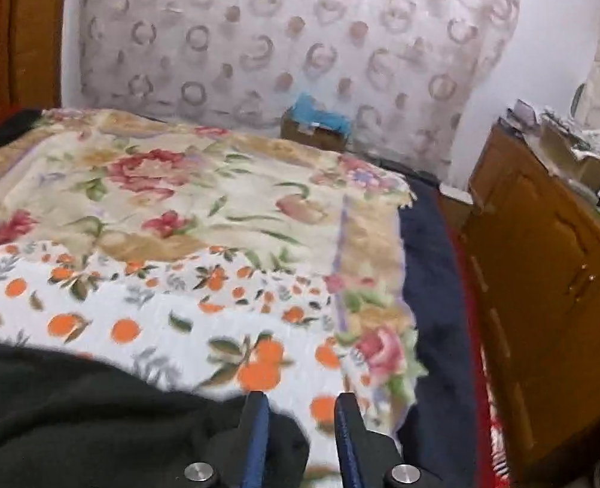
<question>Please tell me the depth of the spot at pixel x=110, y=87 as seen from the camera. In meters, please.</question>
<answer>1.82</answer>
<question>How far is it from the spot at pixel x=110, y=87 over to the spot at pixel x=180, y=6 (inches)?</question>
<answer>25</answer>
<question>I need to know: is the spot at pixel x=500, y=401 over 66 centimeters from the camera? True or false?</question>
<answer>True.</answer>
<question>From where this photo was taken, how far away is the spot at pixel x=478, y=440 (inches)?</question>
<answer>19</answer>
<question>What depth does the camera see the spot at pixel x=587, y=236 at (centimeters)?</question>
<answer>92</answer>
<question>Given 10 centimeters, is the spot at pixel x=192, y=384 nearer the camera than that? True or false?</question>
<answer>False.</answer>
